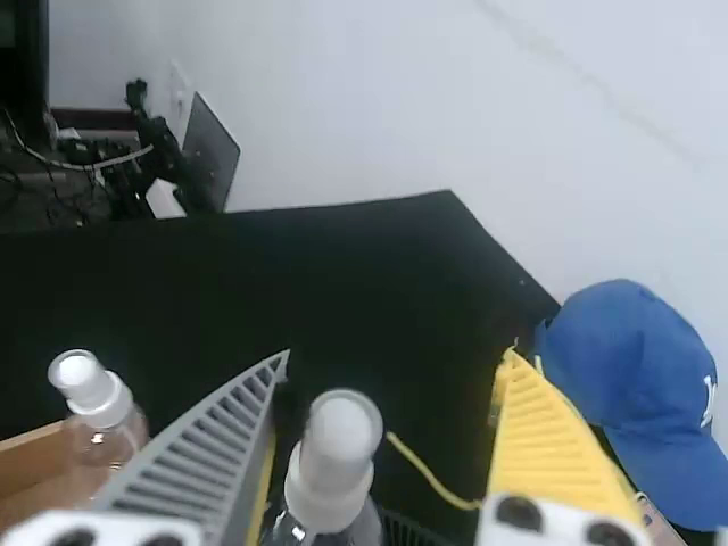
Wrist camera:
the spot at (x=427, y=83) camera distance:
786 mm
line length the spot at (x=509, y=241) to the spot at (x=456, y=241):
112 mm
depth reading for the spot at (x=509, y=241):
759 mm
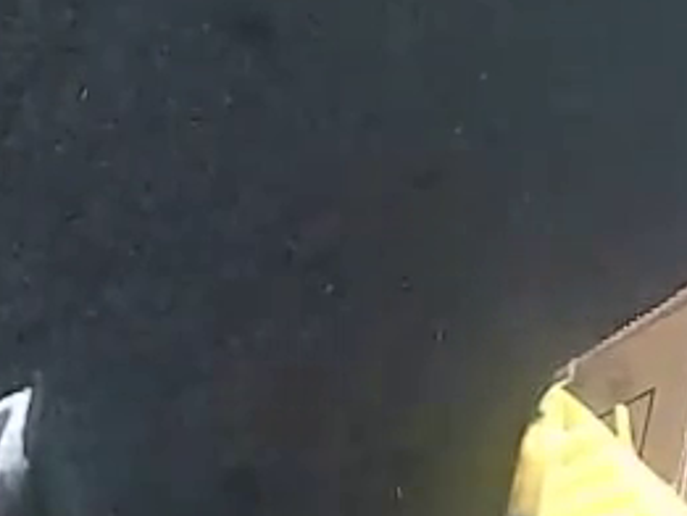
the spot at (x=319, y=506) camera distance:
217 mm
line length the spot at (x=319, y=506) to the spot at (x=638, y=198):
114 mm
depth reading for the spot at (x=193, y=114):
244 mm
